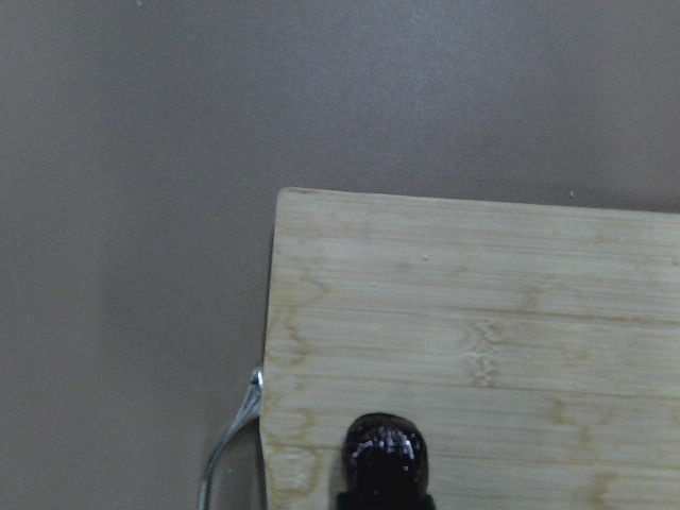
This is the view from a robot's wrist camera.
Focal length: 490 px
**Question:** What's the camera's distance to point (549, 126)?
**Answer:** 7.6 inches

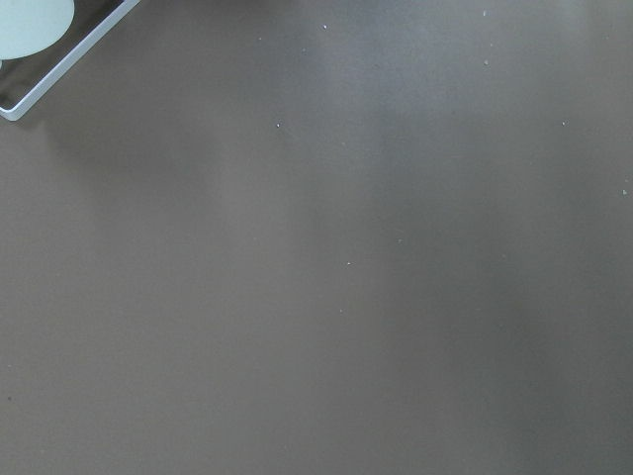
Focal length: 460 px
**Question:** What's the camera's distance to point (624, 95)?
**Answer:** 22.0 inches

